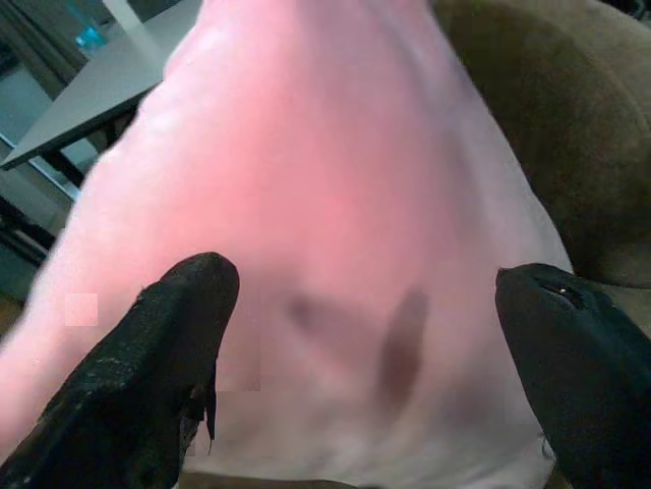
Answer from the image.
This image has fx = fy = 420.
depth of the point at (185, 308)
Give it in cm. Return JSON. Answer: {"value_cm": 7.4}
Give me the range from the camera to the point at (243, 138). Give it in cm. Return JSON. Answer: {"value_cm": 15.2}
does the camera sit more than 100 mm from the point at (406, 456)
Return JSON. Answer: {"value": true}
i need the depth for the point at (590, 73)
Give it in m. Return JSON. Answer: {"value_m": 0.443}
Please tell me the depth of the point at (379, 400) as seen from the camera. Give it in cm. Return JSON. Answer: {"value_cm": 17.8}
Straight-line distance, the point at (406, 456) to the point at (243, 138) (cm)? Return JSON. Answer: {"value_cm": 17.2}
